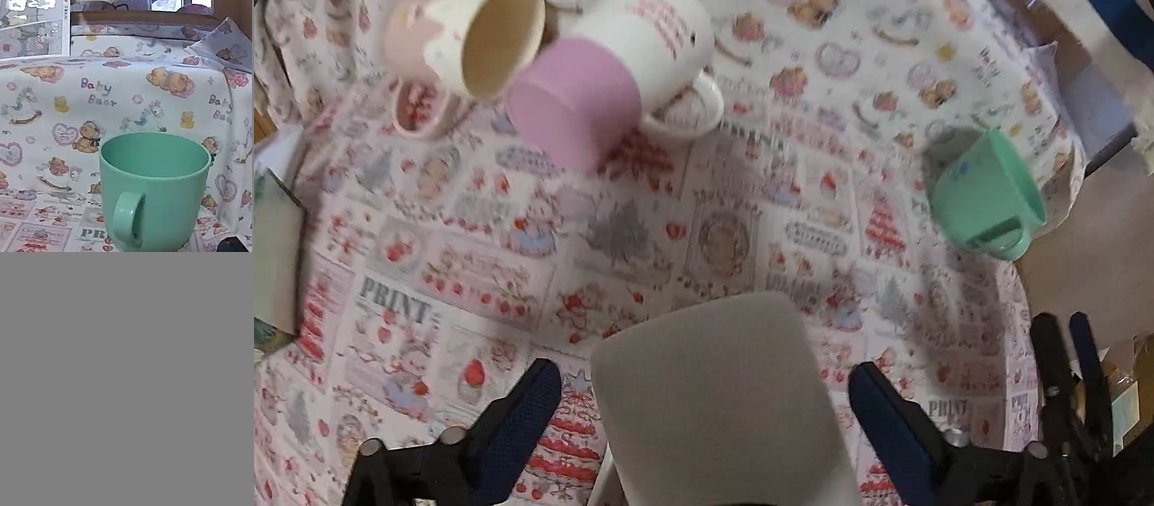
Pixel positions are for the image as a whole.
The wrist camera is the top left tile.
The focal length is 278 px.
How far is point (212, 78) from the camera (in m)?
0.254
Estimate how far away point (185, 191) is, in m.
0.191
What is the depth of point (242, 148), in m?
0.266
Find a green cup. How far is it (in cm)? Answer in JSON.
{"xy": [154, 193], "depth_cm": 18.7}
